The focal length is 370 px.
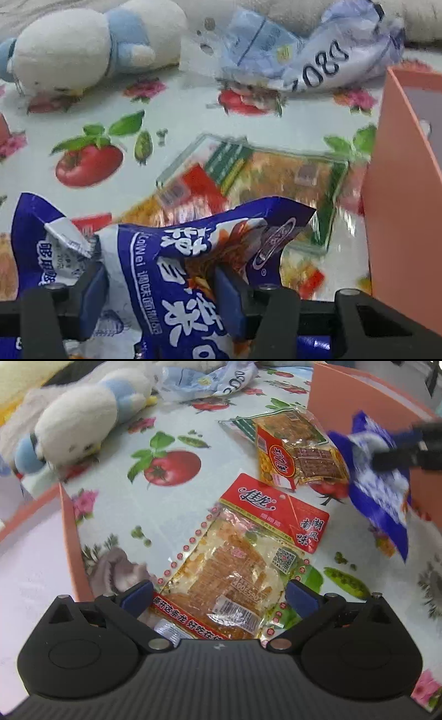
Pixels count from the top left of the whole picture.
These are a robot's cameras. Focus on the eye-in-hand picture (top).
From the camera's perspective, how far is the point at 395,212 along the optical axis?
0.207 m

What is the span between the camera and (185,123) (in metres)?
0.390

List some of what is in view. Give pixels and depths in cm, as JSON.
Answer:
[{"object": "blue packet", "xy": [177, 273], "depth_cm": 12.5}, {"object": "salmon boxes", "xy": [408, 192], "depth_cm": 18.7}, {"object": "plush toy", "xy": [92, 47], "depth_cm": 39.1}]

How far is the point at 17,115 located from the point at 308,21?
1.403 ft

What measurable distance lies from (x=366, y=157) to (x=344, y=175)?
0.057 meters

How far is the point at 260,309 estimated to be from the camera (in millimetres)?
93

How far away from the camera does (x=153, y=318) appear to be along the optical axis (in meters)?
0.123

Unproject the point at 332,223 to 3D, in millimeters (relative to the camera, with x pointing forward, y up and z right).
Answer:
(277, -33, 86)

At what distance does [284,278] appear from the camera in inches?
9.74

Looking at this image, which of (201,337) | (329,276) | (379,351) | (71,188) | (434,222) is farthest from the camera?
(71,188)

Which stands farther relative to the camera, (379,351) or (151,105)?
(151,105)

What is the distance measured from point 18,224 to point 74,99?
341 millimetres

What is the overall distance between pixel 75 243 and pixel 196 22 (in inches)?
15.62

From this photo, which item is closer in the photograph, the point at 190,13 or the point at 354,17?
the point at 354,17

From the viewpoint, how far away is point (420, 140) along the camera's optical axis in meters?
0.173

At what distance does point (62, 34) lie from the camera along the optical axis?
378 millimetres

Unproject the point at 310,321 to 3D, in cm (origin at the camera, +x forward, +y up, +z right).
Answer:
(8.9, -3.6, 2.4)

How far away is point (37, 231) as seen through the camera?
0.473 ft
